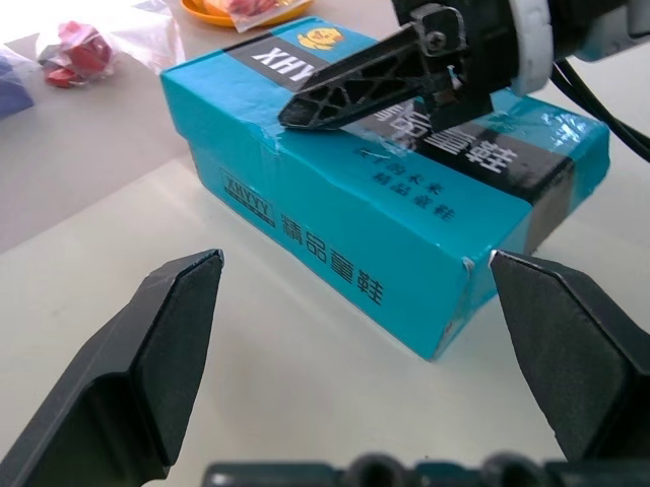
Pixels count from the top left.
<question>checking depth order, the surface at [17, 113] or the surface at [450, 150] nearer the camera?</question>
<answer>The surface at [450, 150]</answer>
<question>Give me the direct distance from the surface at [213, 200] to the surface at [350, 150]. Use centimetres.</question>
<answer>14.6 centimeters</answer>
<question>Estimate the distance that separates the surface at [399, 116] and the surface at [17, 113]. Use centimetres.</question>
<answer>39.6 centimeters</answer>
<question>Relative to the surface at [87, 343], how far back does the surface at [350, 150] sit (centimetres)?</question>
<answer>13.2 centimeters</answer>
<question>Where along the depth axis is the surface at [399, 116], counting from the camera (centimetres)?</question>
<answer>21.6 centimeters</answer>
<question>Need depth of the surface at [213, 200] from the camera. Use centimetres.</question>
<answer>30.4 centimeters</answer>
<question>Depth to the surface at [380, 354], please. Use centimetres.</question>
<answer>21.5 centimeters</answer>
